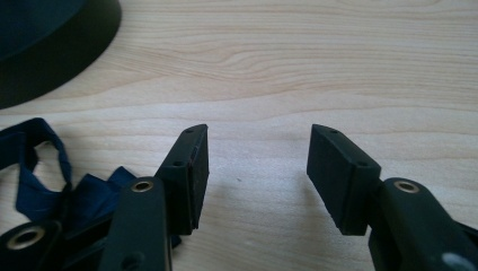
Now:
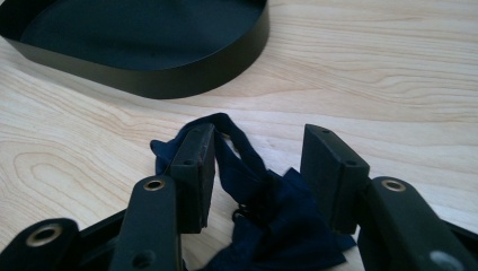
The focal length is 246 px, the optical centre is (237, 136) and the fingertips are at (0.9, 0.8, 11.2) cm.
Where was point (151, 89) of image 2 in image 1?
out of view
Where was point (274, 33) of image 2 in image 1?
[126, 22]
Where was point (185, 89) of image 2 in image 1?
[11, 96]
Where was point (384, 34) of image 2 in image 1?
[236, 12]
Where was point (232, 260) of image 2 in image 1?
out of view
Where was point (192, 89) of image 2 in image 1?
[21, 95]
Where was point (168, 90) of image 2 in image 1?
out of view
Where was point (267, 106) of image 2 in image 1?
[108, 103]
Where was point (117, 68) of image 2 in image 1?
out of view
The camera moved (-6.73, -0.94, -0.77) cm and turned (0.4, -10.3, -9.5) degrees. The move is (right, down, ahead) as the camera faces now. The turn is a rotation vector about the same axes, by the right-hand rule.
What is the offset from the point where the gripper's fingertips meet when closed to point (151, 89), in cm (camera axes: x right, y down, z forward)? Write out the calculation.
Same point in image 1: out of view, so can't triangulate
Depth by eye ≈ 17.8 cm
Right of the camera = (x − centre x) × depth / focal length = (151 − 237) × 17.8 / 246 = -6.2 cm
Down from the camera = (y − centre y) × depth / focal length = (89 − 136) × 17.8 / 246 = -3.4 cm
Offset = (right, down, depth) − fingertips = (-6.2, -3.4, 17.8) − (0.9, 0.8, 11.2) = (-7.1, -4.2, 6.6) cm
Between the fingers? no
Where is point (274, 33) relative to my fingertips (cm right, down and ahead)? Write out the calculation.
Same point in image 1: (126, 22)
Lens distortion: small
Corrected for the turn = (126, 22) rotated by (-0.4, 10.3, 9.5) degrees = (194, 18)
Shift in x = 194 − 274 = -80 px
Pixels from centre = 194 − 237 = -43 px
Depth = (focal length × move right − pixels from centre × move ahead) / shift = (246 × (-6.73) − (-43) × (-0.77)) / (-80) = (-1655.58 − 33.11) / (-80) = -1688.69 / (-80) = 21.1 cm
Right of the camera = (x − centre x) × depth / focal length = (274 − 237) × 21.1 / 246 = 3.2 cm
Down from the camera = (y − centre y) × depth / focal length = (33 − 136) × 21.1 / 246 = -8.8 cm
Offset = (right, down, depth) − fingertips = (3.2, -8.8, 21.1) − (0.9, 0.8, 11.2) = (2.3, -9.6, 9.9) cm
Between the fingers? no
